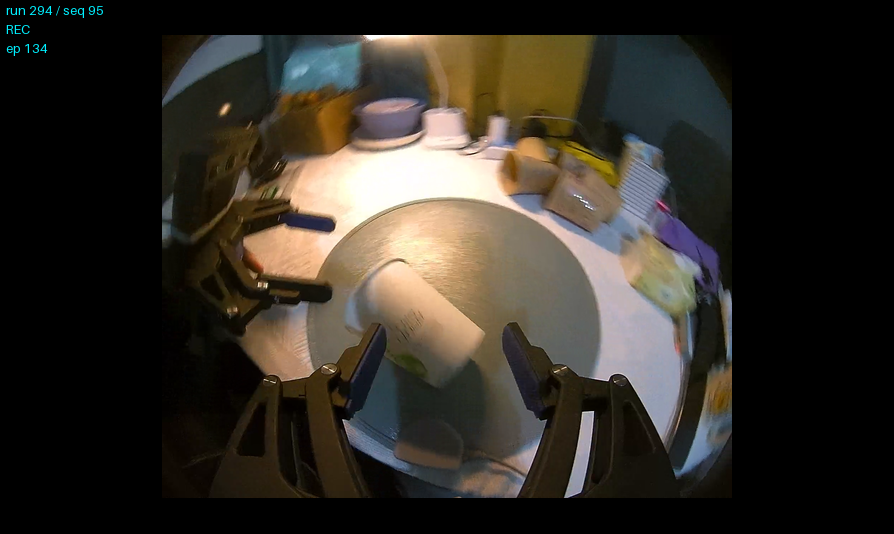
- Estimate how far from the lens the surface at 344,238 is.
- 0.259 meters
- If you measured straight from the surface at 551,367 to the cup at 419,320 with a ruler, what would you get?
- 0.084 meters
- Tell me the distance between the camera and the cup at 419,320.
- 0.134 meters
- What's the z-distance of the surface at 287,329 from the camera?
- 0.183 meters
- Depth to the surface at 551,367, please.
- 0.074 meters
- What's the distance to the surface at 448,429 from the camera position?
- 0.130 meters
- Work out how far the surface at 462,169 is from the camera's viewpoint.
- 0.375 meters
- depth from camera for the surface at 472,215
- 0.290 meters
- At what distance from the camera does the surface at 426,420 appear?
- 0.135 meters
